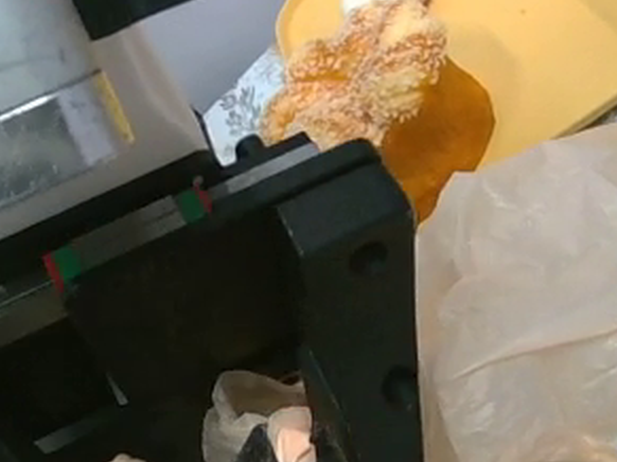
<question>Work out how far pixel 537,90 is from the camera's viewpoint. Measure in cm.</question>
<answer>approximately 49 centimeters</answer>
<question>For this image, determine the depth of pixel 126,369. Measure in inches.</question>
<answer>approximately 6 inches</answer>
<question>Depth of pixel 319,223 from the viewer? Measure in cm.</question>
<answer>approximately 14 centimeters</answer>
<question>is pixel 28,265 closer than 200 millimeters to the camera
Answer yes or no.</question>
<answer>yes</answer>
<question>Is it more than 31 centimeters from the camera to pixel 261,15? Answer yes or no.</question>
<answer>yes</answer>
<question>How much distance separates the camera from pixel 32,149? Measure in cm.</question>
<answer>approximately 10 centimeters</answer>
